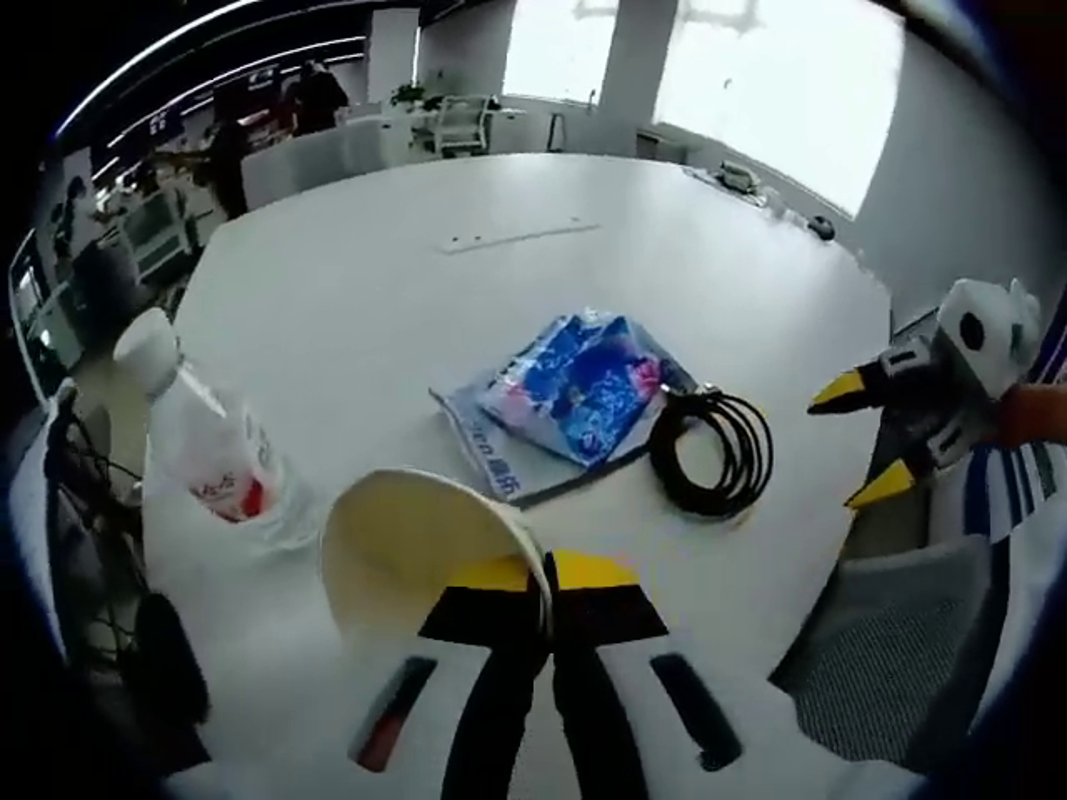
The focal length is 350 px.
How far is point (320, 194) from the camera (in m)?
0.617
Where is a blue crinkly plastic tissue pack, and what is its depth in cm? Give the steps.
Pixel: (576, 390)
Edges: (529, 345), (632, 422)
Apparent span = √((632 − 529)² + (422 − 345)²) = 129 px
True span ≈ 10.9 cm
Distance from the camera = focal length × true span / apparent span = 350 × 10.9 / 129 = 29.6 cm
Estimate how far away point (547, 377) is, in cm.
26.8
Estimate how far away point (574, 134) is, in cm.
125.9
